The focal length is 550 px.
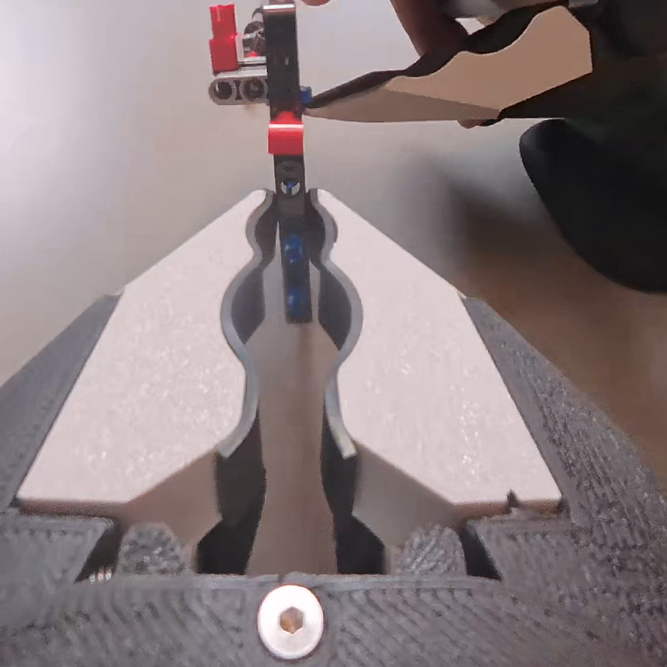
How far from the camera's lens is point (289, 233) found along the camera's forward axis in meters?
0.134

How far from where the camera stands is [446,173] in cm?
30.4

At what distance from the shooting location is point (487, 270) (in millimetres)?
282

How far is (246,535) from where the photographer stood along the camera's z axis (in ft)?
0.560

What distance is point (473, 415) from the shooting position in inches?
3.11

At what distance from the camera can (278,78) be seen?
0.383 feet

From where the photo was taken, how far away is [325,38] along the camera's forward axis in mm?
307
